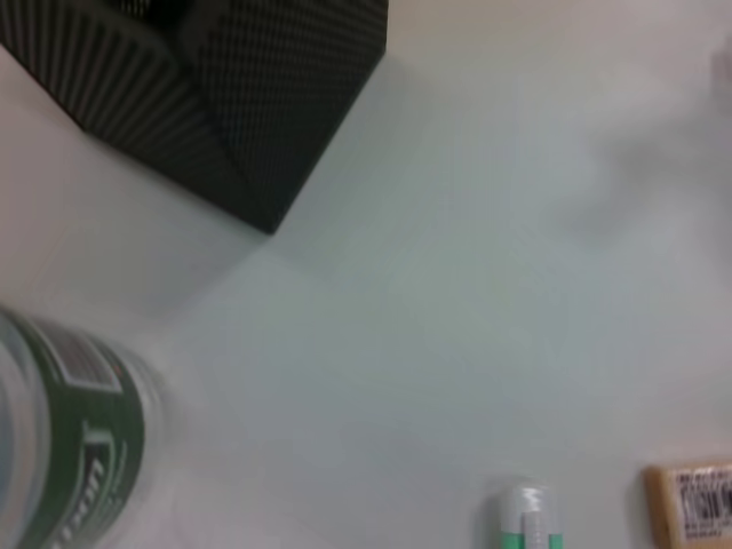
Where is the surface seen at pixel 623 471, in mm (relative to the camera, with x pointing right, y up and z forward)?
(74, -55, 197)

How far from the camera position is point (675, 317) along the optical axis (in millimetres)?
206

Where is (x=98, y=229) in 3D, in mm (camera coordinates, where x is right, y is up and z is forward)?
(-80, 15, 215)

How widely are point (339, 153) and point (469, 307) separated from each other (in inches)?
2.48

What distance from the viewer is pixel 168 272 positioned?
21.2cm

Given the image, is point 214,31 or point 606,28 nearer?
point 214,31

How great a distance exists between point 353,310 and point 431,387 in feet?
0.105

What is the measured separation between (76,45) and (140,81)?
0.015 m

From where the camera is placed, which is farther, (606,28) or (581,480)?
(606,28)

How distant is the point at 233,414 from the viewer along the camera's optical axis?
0.203m

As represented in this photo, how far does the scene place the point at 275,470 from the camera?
7.83 inches

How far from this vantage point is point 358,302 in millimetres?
209

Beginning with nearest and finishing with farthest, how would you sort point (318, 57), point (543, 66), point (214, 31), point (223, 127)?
point (214, 31)
point (223, 127)
point (318, 57)
point (543, 66)

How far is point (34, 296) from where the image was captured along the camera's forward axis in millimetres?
211

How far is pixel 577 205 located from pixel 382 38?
7.8 centimetres

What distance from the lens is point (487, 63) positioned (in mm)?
225

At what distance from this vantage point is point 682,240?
21.1cm

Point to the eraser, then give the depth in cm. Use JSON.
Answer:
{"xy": [698, 502], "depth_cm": 18.5}
